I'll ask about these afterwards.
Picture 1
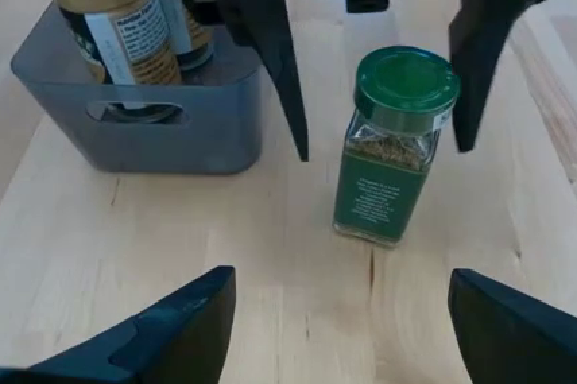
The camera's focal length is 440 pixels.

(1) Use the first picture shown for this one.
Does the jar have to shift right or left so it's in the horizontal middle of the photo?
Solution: Left
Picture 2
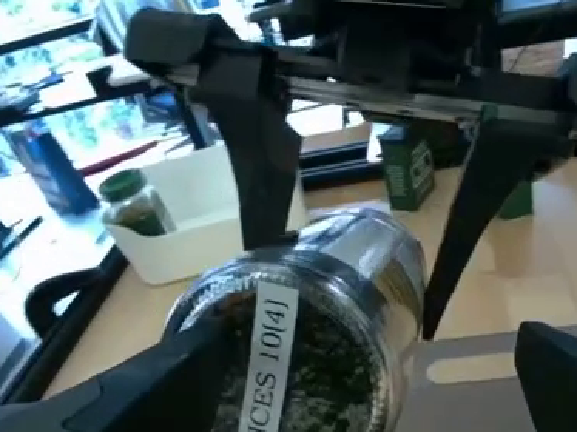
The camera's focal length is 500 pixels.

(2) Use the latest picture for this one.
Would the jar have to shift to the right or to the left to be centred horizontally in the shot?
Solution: Right
